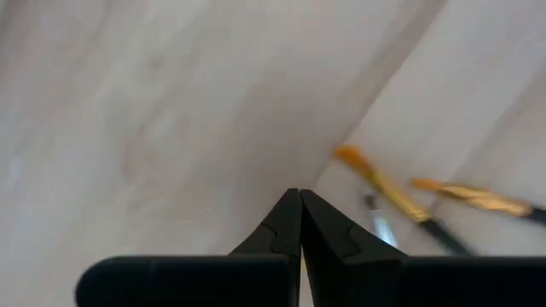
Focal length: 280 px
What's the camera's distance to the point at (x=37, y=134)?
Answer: 10.8 centimetres
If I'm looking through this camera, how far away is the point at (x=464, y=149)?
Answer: 11.2 centimetres
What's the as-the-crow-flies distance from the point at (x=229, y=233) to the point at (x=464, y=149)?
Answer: 10.2 centimetres
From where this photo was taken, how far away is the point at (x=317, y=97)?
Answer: 10.8 centimetres
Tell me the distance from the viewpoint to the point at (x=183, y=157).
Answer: 11.0 centimetres
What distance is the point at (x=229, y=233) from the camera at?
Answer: 11.4 centimetres
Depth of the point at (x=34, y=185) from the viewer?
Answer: 11.1 centimetres
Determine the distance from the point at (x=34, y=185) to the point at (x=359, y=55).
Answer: 14.0 centimetres
